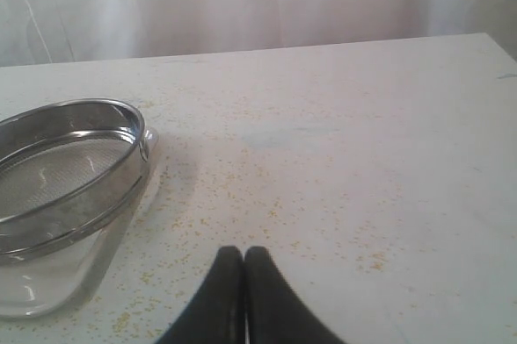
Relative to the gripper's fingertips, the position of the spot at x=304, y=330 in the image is lower.
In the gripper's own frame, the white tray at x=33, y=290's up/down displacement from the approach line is 13 cm down.
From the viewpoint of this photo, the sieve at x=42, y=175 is 47 cm away.
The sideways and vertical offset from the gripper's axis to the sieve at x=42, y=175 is 20 cm left and 10 cm down.
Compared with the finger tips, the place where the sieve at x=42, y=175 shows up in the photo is higher.
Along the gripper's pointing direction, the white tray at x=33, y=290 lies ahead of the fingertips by 18 cm.
